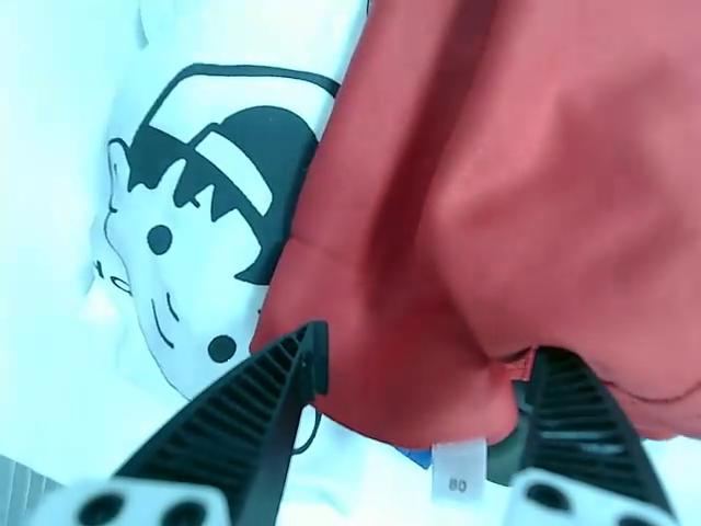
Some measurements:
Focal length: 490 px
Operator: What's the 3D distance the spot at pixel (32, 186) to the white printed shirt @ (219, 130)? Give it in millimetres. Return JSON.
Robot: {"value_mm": 146}
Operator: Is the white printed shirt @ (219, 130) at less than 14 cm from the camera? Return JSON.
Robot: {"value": false}
